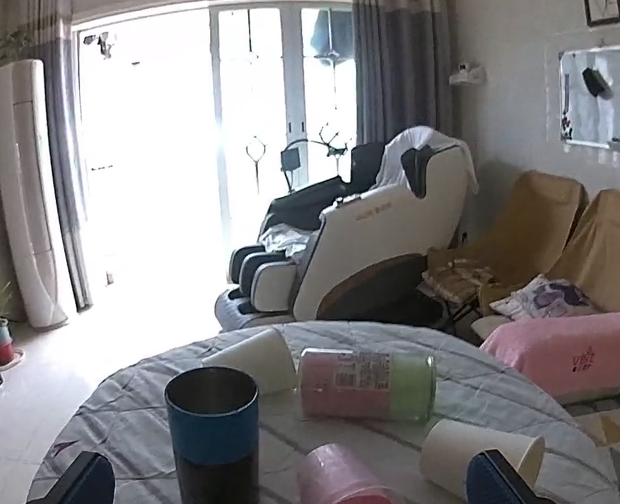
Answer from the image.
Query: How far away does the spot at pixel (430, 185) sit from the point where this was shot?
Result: approximately 1.957 m
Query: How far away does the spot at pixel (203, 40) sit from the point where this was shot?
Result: approximately 2.697 m
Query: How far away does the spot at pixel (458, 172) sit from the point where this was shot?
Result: approximately 2.055 m
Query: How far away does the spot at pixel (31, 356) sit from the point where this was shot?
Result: approximately 1.883 m
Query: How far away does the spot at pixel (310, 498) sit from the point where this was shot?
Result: approximately 0.241 m
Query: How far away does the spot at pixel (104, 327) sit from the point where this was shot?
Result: approximately 2.222 m
